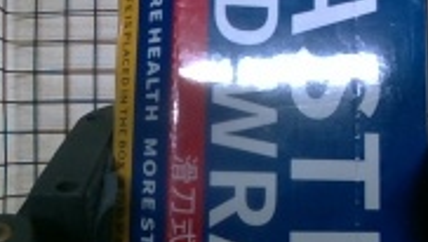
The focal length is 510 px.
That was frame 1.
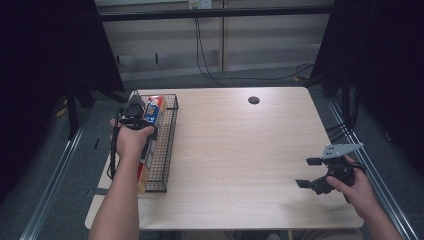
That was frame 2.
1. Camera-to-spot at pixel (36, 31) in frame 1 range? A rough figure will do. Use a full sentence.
The spot at pixel (36, 31) in frame 1 is at a depth of 22 cm.
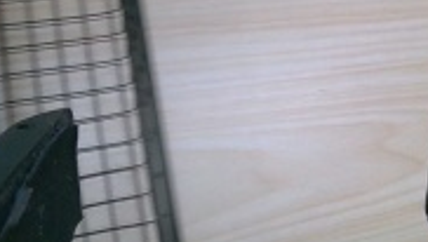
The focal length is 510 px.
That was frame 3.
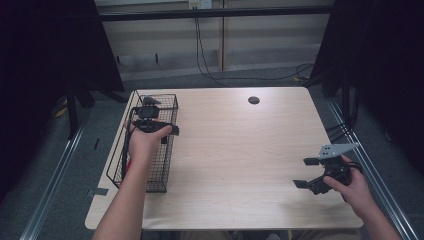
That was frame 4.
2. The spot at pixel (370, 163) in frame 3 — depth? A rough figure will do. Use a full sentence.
As far as I can tell, the spot at pixel (370, 163) in frame 3 is 26 cm from the camera.
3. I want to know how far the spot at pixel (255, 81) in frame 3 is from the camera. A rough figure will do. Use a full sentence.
The camera is separated from the spot at pixel (255, 81) in frame 3 by 26 cm.
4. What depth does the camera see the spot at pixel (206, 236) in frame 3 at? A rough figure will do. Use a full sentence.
Seen from the camera, the spot at pixel (206, 236) in frame 3 lies at a depth of 24 cm.
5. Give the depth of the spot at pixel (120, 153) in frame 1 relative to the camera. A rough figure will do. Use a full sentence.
The z-distance from the camera to the spot at pixel (120, 153) in frame 1 is 8 cm.
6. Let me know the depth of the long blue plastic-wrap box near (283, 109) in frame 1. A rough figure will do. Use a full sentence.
The depth of the long blue plastic-wrap box near (283, 109) in frame 1 is 8 cm.
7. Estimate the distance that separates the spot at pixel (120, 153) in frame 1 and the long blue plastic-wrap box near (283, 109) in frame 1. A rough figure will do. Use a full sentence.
A string stretched from the spot at pixel (120, 153) in frame 1 to the long blue plastic-wrap box near (283, 109) in frame 1 would measure 3 cm.
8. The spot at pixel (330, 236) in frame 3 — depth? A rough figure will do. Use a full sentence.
The depth of the spot at pixel (330, 236) in frame 3 is 25 cm.
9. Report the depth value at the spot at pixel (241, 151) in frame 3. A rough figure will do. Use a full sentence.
Measured from the camera, the spot at pixel (241, 151) in frame 3 is 25 cm away.
